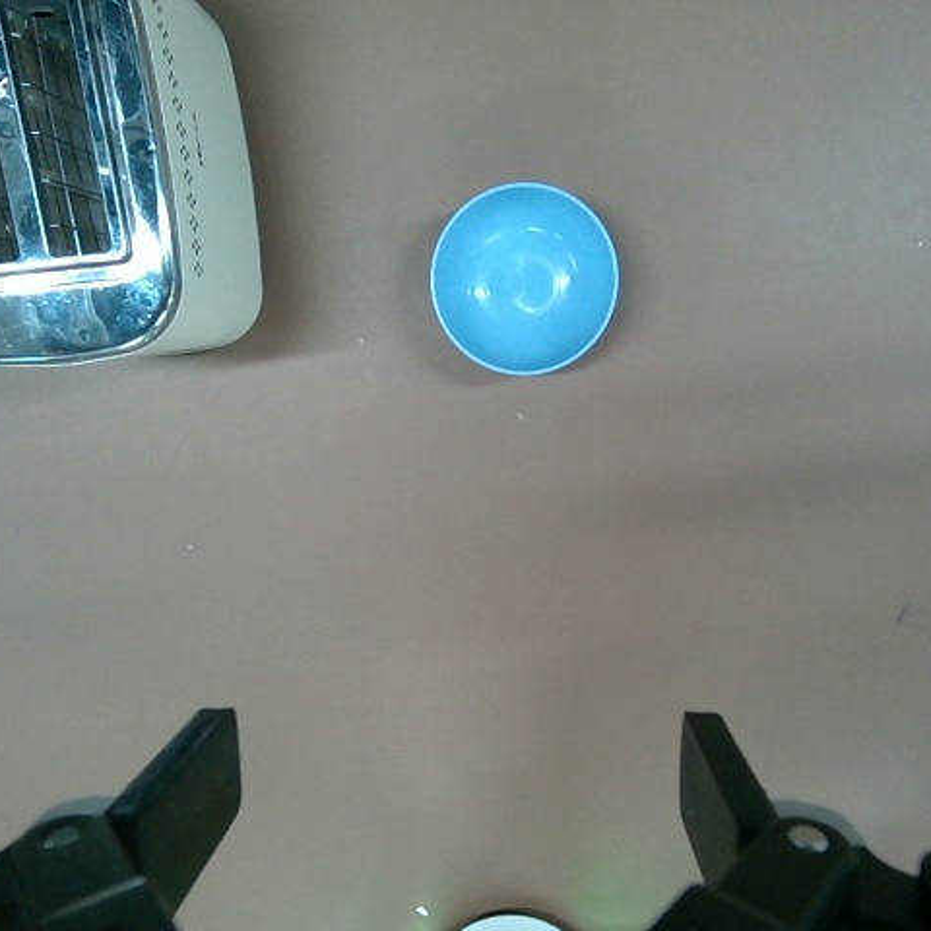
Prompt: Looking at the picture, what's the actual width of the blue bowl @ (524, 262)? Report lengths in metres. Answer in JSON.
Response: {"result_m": 0.137}

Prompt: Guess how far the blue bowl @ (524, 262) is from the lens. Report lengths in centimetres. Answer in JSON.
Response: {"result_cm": 56.5}

